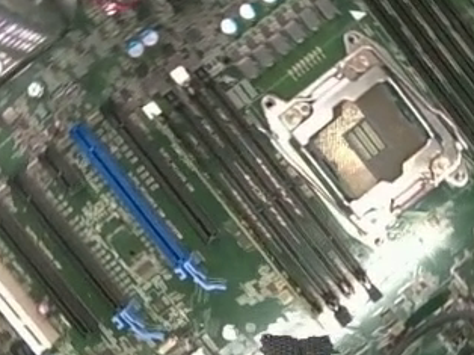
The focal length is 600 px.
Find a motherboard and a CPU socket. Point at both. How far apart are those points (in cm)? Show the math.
Motherboard: pixel (281, 138), depth ≈ 31.6 cm
CPU socket: pixel (369, 141), depth ≈ 31.7 cm
Offset in the image plane ≈ 4.7 cm
Depth offset = 31.7 − 31.6 = 0.1 cm
Distance = √(offset in the image plane² + depth offset²) = √(4.7² + 0.1²) = 4.7 cm
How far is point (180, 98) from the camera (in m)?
0.313
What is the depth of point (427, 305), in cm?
32.1
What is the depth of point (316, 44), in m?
0.317
